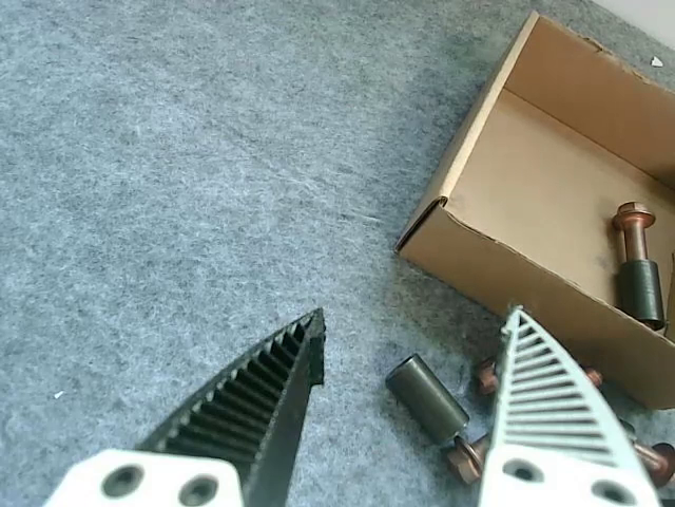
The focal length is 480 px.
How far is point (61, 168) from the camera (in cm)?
21.0
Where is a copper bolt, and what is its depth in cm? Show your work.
Position in the image: (631, 219)
Edge pixels: (626, 255), (637, 203)
Size in the image = sqrt((637 - 626)**2 + (255 - 203)**2) = 53 px
Real size ~ 3.0 cm
Distance from the camera = focal length * real size / size in the image = 480 * 3.0 / 53 = 27.2 cm
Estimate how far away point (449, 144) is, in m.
0.271
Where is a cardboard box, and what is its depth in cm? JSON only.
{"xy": [565, 137], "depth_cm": 29.4}
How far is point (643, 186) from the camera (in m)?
0.294
